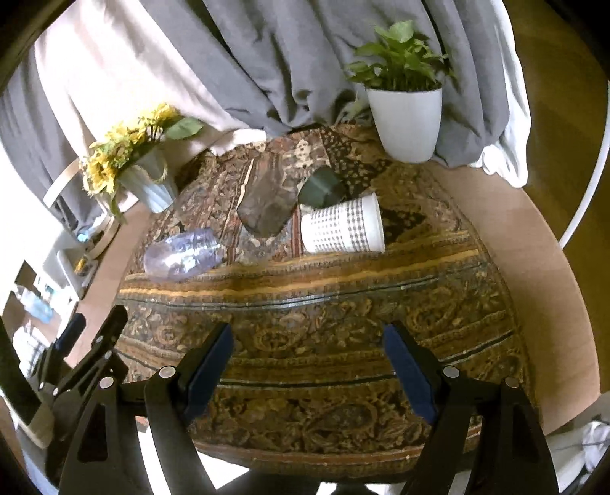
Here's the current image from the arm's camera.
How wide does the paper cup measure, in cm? 5.8 cm.
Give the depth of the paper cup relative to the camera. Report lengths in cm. 26.0 cm.
